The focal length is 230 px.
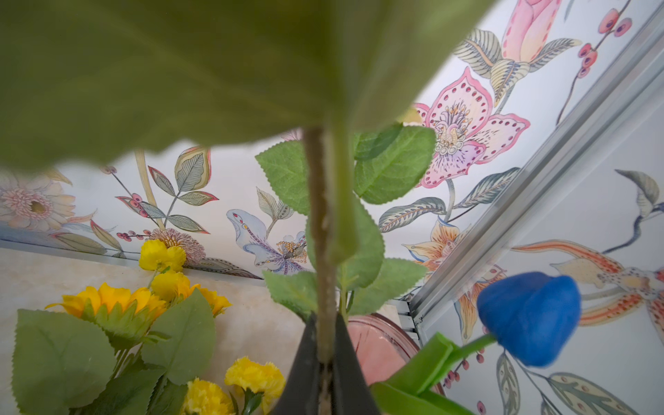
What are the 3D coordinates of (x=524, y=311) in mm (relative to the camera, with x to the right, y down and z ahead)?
(93, 49, 108)

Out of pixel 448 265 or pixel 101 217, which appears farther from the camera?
pixel 448 265

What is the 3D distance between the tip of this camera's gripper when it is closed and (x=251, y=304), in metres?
0.321

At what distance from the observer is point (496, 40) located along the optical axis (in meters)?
0.234

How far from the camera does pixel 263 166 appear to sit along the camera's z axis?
0.412 ft

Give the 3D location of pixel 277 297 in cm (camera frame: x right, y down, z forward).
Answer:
(-2.5, 4.9, 12.4)

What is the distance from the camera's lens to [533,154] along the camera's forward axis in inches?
12.08

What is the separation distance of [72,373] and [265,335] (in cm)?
20.1

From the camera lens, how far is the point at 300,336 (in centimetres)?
36.0

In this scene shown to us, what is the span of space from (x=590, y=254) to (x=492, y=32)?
0.252 metres

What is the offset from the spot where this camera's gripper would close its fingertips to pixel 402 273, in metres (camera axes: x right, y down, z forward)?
(0.042, -0.014, 0.030)

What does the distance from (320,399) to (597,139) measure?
0.384 metres

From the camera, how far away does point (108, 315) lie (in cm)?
22.5

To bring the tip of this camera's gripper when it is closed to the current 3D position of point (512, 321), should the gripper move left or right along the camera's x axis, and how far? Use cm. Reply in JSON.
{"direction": "right", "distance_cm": 8.8}

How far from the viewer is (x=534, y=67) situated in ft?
0.815

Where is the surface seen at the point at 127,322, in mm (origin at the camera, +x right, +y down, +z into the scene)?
(-196, 114, 230)

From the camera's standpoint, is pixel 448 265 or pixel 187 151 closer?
pixel 187 151

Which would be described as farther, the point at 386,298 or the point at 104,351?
the point at 104,351

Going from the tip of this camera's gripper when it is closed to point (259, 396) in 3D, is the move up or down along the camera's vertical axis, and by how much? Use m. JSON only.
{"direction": "down", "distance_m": 0.150}

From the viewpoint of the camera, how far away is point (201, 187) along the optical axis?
31.7 centimetres

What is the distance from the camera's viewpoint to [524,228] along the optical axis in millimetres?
327

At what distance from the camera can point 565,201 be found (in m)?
0.290

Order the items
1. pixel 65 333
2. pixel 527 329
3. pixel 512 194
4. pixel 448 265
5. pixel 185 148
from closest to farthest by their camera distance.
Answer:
pixel 527 329
pixel 65 333
pixel 185 148
pixel 512 194
pixel 448 265

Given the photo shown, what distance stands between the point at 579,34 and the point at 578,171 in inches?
5.51

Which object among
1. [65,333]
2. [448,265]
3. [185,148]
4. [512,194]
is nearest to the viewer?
[65,333]

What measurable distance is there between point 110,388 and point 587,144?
546 millimetres

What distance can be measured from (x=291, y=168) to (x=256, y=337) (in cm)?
30.9
